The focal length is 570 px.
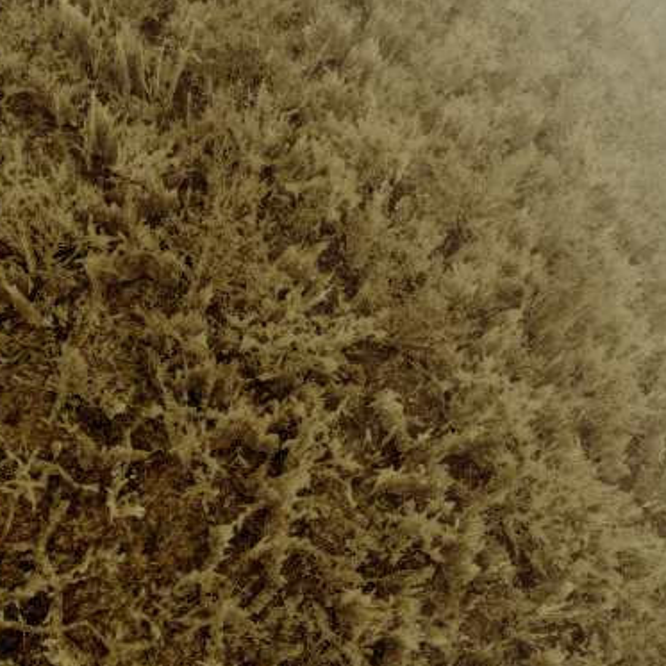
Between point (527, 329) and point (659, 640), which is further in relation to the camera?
point (527, 329)

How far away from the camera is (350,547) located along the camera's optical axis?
2.87m

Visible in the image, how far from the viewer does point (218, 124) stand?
3.48 meters

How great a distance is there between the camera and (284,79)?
4054 mm

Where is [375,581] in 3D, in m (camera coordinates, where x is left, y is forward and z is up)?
(-0.23, 2.89, -1.32)

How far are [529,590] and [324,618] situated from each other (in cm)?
153

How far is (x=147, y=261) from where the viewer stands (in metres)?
3.28

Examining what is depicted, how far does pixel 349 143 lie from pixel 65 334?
7.29 ft

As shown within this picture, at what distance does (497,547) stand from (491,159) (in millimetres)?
3038

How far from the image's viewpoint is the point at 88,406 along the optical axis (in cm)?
294

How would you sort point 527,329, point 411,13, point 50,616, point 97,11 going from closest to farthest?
point 50,616 → point 97,11 → point 527,329 → point 411,13

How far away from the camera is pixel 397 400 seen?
12.0ft

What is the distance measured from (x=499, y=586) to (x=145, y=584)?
2.07 meters

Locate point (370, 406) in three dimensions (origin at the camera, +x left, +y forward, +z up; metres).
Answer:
(-0.24, 3.54, -0.47)

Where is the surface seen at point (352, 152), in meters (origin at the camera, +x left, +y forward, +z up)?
(-0.14, 3.84, 1.15)

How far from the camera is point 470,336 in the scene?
416 centimetres

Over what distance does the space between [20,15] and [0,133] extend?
0.90m

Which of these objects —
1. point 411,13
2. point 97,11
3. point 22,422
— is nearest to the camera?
point 22,422

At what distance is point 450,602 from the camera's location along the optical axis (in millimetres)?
3148

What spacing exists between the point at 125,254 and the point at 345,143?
5.38 ft

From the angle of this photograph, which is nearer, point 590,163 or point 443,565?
point 443,565

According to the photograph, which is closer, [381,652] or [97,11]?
[381,652]

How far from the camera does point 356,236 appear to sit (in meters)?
3.75
